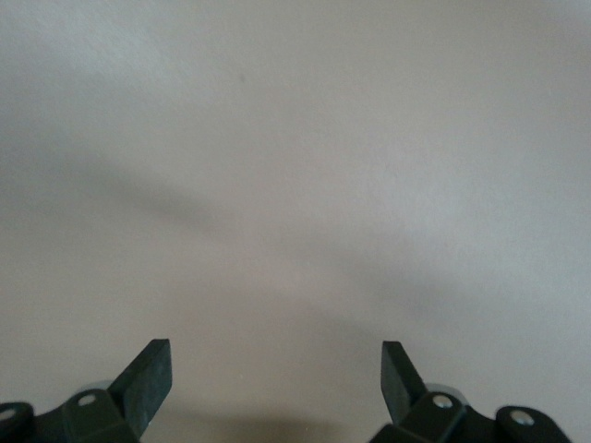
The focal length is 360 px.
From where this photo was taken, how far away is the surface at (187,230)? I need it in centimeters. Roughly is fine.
33cm
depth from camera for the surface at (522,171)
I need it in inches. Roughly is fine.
14in
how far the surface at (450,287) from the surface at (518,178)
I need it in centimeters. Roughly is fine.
13cm
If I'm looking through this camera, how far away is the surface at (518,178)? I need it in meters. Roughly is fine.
0.35m
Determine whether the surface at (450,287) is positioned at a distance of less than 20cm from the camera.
no
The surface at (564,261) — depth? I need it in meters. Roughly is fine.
0.38m
